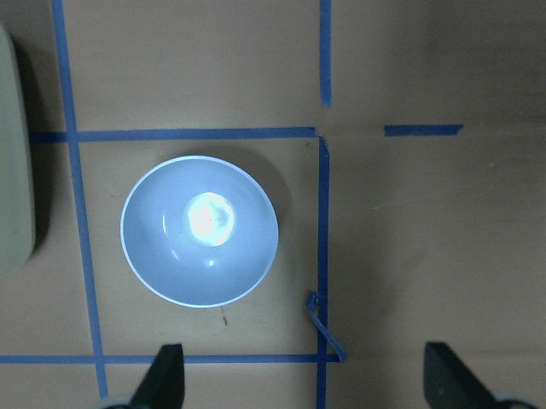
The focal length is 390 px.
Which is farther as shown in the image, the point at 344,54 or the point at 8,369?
the point at 8,369

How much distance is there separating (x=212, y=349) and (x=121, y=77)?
0.29 meters

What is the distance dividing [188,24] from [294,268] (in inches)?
9.93

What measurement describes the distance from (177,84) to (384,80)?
19.0 cm

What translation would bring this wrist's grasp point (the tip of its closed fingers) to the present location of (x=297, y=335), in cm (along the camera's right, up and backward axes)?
(1.0, -8.1, -25.8)

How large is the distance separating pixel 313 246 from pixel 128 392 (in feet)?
0.87

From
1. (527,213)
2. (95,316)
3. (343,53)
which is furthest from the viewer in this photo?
(95,316)

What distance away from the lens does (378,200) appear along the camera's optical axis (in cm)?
38.5

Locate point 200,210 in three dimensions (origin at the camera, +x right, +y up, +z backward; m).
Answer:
(-0.074, -0.007, -0.386)

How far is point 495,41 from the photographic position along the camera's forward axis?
0.35m

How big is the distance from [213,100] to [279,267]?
0.582ft

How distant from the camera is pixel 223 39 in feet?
1.17

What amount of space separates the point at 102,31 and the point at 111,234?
0.632 ft

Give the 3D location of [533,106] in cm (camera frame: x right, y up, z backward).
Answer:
(23.7, 9.0, -36.3)

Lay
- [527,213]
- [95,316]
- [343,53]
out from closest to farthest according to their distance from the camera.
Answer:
[343,53]
[527,213]
[95,316]

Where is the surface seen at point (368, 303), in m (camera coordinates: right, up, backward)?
(0.096, -0.104, -0.409)

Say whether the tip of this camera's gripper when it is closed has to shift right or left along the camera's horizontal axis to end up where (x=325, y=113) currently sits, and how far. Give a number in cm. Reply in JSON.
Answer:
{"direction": "right", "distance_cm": 3.4}

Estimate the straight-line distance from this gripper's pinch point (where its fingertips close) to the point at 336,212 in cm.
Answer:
23.8

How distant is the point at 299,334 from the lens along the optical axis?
418mm

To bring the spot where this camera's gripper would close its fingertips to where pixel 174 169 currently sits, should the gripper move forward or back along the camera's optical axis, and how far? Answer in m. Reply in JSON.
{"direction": "forward", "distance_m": 0.185}

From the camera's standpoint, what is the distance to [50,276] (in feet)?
1.34

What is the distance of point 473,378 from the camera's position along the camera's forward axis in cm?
11.8

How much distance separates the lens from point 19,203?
0.36 meters

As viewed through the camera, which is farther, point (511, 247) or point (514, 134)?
point (511, 247)

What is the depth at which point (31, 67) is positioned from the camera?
0.36 metres

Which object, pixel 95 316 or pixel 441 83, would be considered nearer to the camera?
pixel 441 83

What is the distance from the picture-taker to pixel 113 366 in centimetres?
43.0
